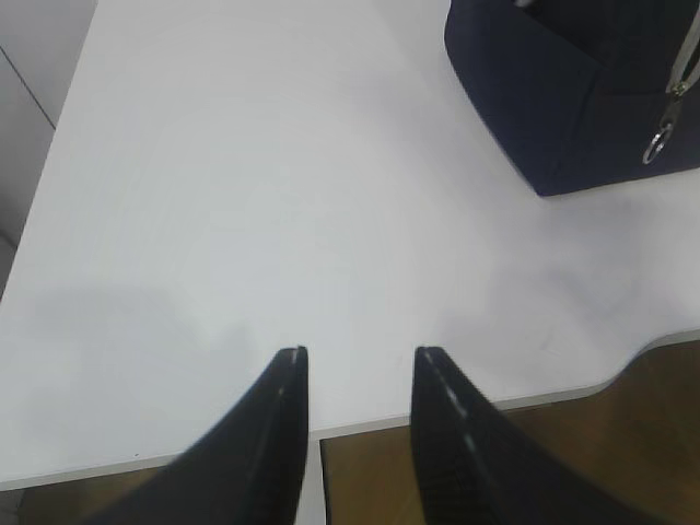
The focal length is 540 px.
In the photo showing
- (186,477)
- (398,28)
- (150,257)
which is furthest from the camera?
(398,28)

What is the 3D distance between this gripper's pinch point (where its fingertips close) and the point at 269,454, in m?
0.046

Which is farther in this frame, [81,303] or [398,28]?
[398,28]

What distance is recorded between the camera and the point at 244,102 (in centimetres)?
53.5

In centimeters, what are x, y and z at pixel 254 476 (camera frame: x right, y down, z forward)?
(-1.2, 3.0, 7.1)

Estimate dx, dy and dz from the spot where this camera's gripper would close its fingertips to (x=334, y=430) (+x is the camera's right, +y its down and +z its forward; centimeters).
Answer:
(-1.2, 8.4, 21.6)

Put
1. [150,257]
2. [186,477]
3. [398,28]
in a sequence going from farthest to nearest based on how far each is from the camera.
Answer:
1. [398,28]
2. [150,257]
3. [186,477]

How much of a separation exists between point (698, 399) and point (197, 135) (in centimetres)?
46.6

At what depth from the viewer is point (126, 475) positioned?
1.144 ft

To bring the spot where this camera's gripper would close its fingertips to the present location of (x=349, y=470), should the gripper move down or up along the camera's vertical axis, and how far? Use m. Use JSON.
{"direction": "down", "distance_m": 0.116}

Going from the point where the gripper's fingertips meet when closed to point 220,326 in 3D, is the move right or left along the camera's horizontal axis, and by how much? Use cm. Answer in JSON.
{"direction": "left", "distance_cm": 9.4}

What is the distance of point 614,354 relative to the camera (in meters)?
0.348

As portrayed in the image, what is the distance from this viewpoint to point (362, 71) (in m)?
0.550

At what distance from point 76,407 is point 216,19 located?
46.2 cm

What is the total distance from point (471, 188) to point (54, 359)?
338 mm

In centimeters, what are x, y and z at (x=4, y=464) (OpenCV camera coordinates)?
(-21.7, 13.8, 34.0)

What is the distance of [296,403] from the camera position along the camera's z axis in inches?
3.93

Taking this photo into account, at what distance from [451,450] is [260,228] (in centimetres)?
36.5

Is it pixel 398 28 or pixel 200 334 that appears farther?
pixel 398 28

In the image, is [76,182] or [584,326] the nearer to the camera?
[584,326]

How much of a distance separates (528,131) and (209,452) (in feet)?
1.273

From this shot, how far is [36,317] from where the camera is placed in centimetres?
40.2

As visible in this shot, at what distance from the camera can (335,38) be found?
59.0cm

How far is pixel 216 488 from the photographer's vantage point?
2.67 inches

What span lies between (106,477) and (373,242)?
241mm

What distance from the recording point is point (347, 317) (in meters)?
0.379

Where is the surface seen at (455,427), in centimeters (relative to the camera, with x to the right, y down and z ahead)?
(1.7, 2.9, 8.5)
